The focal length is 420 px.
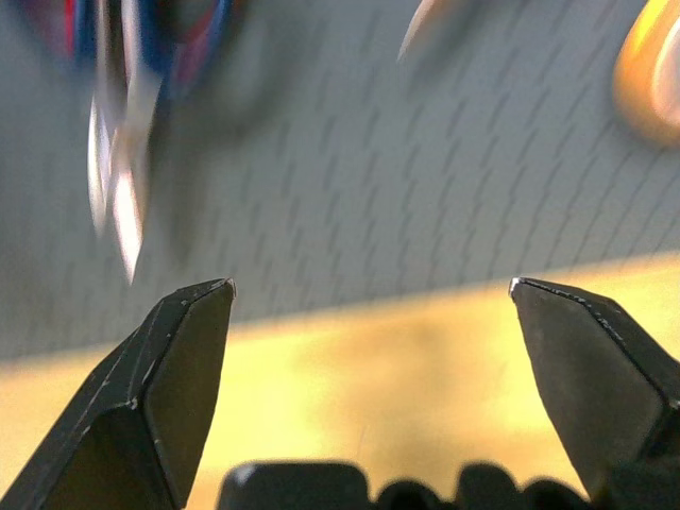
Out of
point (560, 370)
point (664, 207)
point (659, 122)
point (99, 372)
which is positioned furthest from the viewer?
point (664, 207)

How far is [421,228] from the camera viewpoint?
0.271 m

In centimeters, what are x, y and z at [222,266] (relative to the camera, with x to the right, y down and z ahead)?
(-7.5, 0.6, 26.9)

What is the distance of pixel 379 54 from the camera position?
0.187 metres

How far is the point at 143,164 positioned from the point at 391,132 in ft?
0.413

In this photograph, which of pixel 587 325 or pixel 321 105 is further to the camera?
pixel 321 105

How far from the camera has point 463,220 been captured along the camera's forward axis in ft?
0.888

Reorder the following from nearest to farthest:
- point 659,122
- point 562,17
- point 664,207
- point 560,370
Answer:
point 560,370, point 562,17, point 659,122, point 664,207

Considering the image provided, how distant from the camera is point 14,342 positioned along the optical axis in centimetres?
29.3

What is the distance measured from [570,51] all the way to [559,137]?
4.8cm

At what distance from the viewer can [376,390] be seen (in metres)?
0.260

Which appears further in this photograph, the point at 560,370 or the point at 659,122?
the point at 659,122

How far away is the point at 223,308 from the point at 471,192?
19.4 centimetres

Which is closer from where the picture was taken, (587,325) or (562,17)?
(587,325)

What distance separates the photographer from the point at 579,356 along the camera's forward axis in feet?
0.262

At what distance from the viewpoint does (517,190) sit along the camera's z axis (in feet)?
0.846

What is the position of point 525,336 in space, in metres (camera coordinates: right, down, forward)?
(0.046, 0.020, 0.104)

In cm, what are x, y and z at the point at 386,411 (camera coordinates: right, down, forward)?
(2.7, 9.3, 25.0)

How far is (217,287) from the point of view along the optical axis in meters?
0.097

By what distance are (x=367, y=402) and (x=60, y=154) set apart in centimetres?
21.1

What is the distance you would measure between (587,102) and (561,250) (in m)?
0.117

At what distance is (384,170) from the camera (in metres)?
0.233

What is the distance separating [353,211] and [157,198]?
4.31 inches
